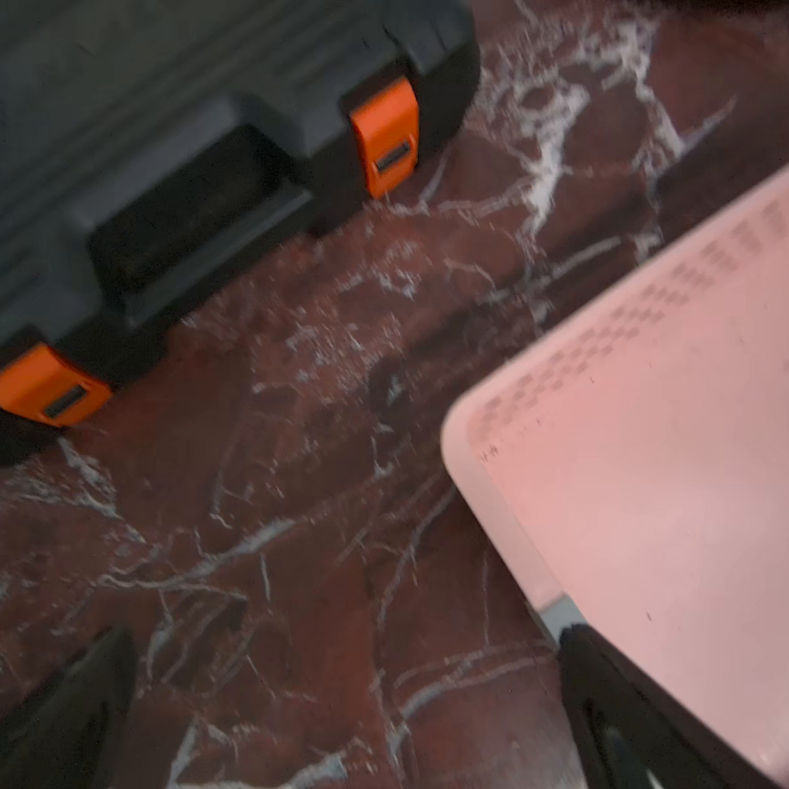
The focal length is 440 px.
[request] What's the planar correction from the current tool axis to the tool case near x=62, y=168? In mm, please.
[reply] To line the gripper up with the tool case near x=62, y=168 in its own frame, it should move 152mm left and 81mm up.
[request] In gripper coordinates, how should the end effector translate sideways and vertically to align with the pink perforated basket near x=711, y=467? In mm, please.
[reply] It's 177mm right and 38mm down in the gripper's frame.
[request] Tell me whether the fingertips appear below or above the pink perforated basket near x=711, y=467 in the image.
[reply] The fingertips appear below the pink perforated basket near x=711, y=467 in the image.
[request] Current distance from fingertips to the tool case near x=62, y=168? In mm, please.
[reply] Looks like 266mm.
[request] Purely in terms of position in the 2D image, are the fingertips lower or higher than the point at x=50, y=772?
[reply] The fingertips are higher in the 2D image.
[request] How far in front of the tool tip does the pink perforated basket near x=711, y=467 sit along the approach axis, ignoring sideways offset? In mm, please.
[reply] Approx. 113mm.
